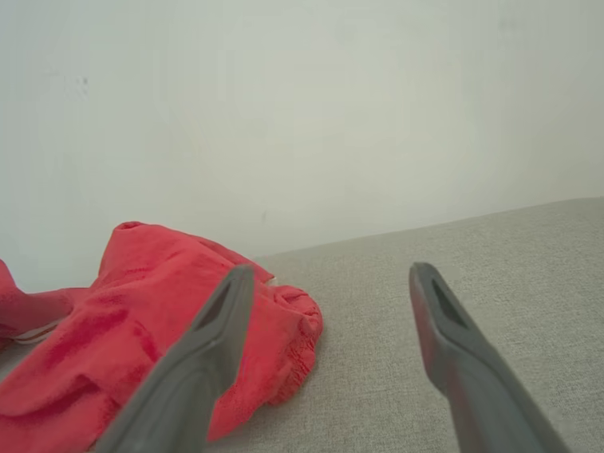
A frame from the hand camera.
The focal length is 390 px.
As for the spot at x=505, y=424 and the spot at x=436, y=83, the farther away is the spot at x=436, y=83.
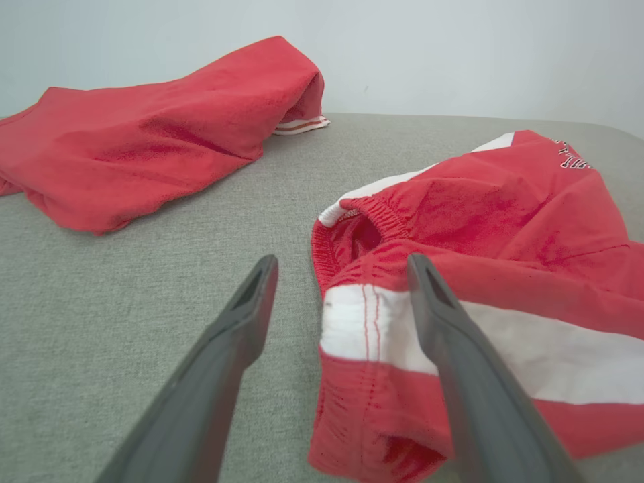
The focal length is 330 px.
As for the spot at x=240, y=76 and the spot at x=172, y=340, the farther away is the spot at x=240, y=76.
